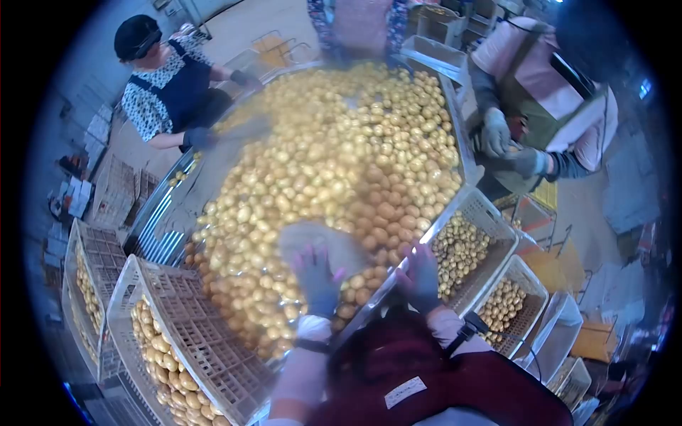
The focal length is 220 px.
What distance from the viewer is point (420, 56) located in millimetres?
942

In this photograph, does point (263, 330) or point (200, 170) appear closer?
point (263, 330)

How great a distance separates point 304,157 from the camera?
0.665 metres

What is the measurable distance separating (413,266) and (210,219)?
625 millimetres

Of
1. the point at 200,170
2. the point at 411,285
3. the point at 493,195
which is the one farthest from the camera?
the point at 493,195

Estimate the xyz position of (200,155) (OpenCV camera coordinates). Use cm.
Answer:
(-64.4, -26.4, 73.0)

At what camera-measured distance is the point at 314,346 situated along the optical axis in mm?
405

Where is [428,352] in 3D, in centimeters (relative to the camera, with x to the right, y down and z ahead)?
(19.1, 33.7, 45.0)

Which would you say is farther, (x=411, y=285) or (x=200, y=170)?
(x=200, y=170)

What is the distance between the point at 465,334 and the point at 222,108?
1.139 meters

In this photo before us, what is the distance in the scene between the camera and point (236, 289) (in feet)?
1.830

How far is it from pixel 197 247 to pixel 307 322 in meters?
0.531

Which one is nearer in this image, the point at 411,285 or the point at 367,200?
the point at 411,285

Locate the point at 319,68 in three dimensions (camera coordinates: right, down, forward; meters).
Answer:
(-0.157, -0.703, 0.836)

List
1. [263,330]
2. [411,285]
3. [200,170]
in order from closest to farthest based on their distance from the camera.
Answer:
[411,285]
[263,330]
[200,170]

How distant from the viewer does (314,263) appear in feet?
1.676

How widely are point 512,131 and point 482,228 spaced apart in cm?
61.9

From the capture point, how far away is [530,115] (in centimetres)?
40.0

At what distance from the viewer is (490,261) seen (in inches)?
34.10

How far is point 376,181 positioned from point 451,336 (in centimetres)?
45.5

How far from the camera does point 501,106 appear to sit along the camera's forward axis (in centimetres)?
45.8

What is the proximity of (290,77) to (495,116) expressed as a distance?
2.751 feet

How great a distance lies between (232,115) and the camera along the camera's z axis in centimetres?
74.4
